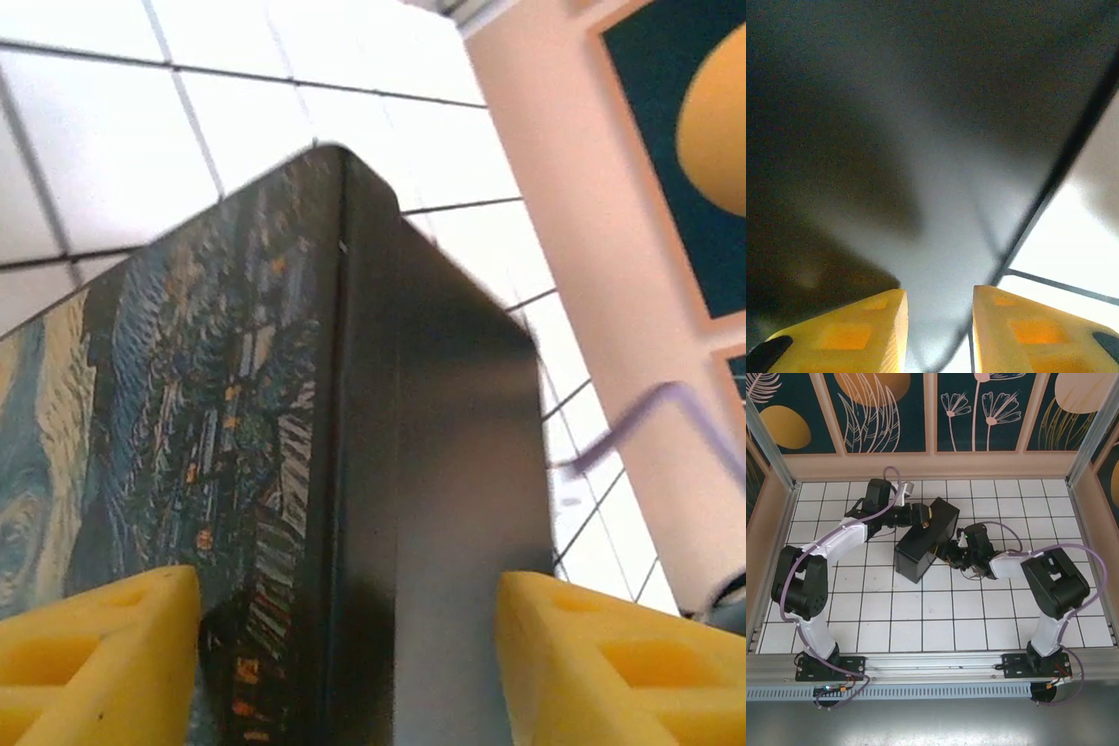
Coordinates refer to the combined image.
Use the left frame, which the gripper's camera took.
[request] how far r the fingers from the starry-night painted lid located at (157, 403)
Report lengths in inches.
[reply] 2.3 inches
